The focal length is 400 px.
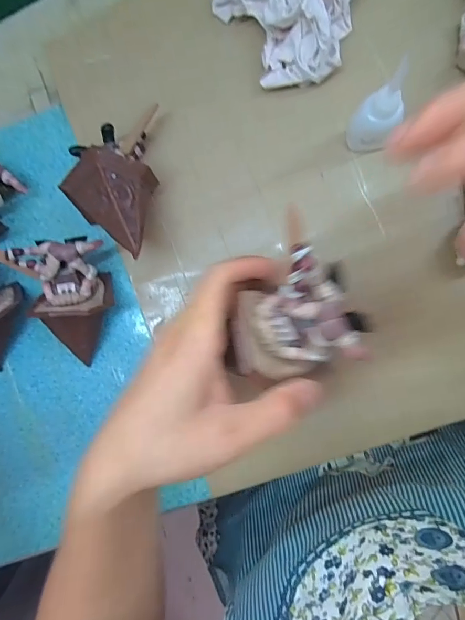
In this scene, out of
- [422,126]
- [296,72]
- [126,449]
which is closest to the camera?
[422,126]

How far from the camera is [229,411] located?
0.194 meters

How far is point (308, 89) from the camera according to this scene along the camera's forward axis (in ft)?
1.001

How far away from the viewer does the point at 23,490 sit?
14.24 inches

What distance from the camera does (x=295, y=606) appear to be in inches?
8.13

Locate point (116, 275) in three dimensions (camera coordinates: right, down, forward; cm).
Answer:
(-9.7, -2.9, 33.7)

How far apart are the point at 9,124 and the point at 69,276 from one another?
16.0 centimetres

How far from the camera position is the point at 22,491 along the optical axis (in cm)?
36.2

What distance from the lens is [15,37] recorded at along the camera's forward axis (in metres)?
0.347

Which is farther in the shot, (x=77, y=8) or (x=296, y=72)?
(x=77, y=8)

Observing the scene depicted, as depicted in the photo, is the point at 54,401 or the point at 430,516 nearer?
the point at 430,516

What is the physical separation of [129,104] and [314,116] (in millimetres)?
149

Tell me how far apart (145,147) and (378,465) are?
1.054 feet

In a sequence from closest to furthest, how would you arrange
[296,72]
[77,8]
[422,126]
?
[422,126] → [296,72] → [77,8]

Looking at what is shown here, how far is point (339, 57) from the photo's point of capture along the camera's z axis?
0.288m

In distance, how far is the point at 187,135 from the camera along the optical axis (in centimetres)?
32.2

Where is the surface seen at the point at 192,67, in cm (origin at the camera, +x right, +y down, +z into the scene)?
(-3.2, -19.3, 32.2)

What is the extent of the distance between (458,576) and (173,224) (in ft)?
0.917

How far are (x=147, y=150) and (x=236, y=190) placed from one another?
8.1 cm

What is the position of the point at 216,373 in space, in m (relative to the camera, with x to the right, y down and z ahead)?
(-0.008, 0.032, 0.201)

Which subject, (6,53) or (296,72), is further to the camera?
(6,53)

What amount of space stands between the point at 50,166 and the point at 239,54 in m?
0.180

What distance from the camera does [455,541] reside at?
7.58 inches
